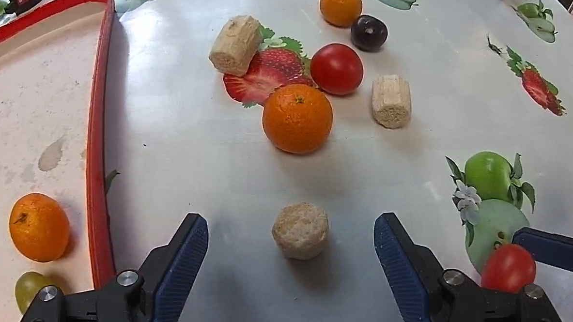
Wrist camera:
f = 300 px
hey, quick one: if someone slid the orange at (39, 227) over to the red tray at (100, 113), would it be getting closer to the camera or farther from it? farther
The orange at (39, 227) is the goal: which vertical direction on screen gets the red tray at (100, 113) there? down
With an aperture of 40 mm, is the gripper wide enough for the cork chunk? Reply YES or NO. YES
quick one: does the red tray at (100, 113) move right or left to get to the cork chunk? right
